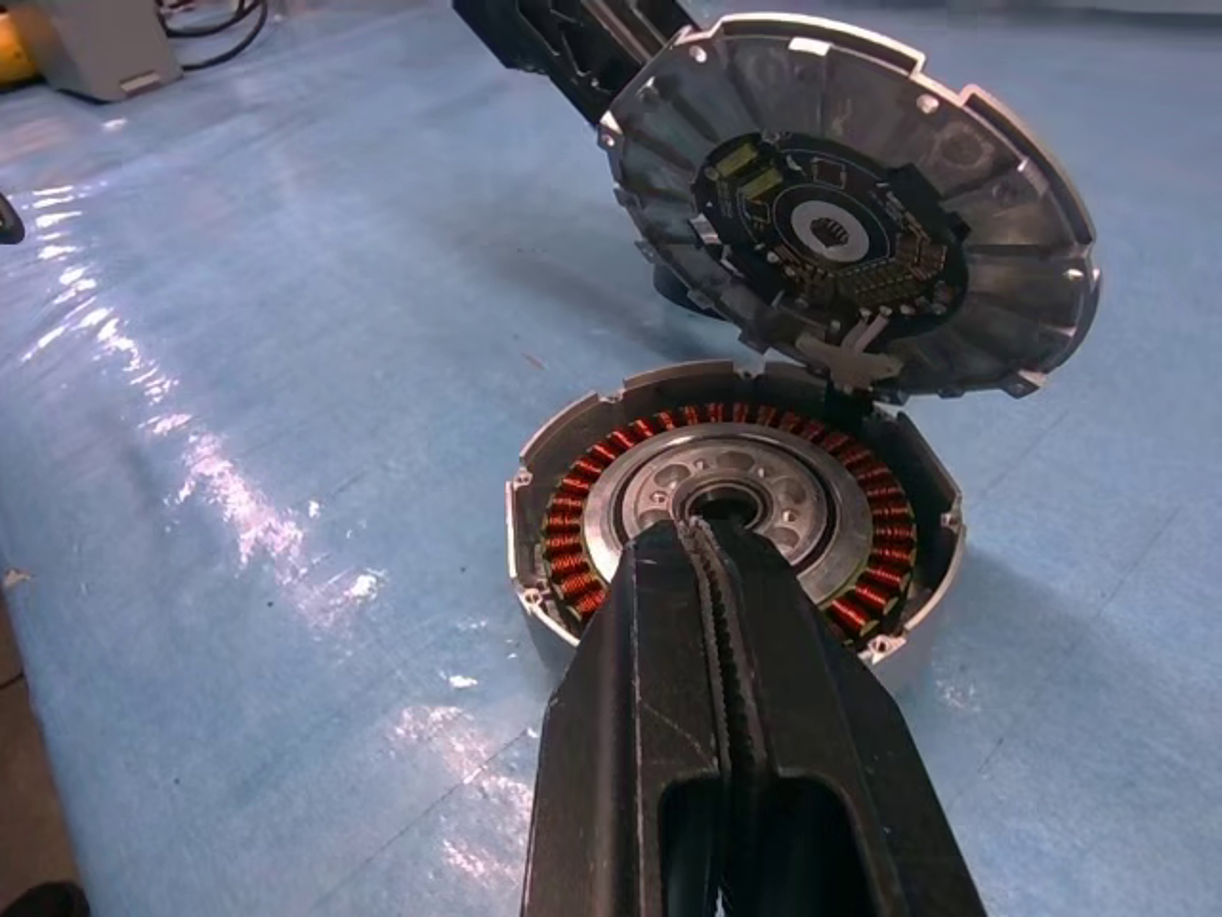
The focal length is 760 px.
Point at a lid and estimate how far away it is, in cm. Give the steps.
Position in the image: (867, 214)
Edge pixels: (658, 53), (1055, 368)
Size in pixels = √((1055 − 658)² + (368 − 53)²) = 507 px
Actual size ≈ 8.7 cm
Depth = focal length × actual size / size in pixels = 760 × 8.7 / 507 = 13.0 cm
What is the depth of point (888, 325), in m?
0.157
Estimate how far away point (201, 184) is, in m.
0.442
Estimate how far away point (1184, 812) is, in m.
0.134
